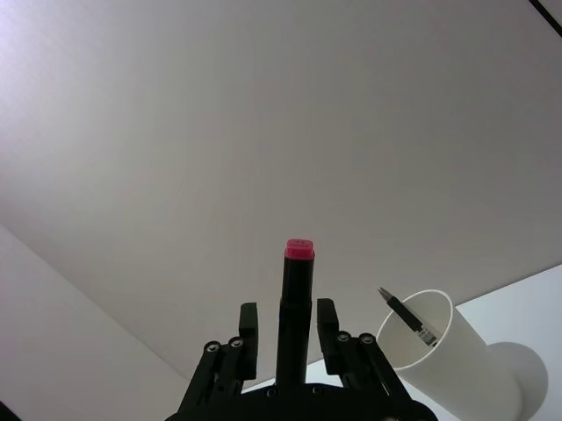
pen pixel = [297, 281]
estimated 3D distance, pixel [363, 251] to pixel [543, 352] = 22 cm
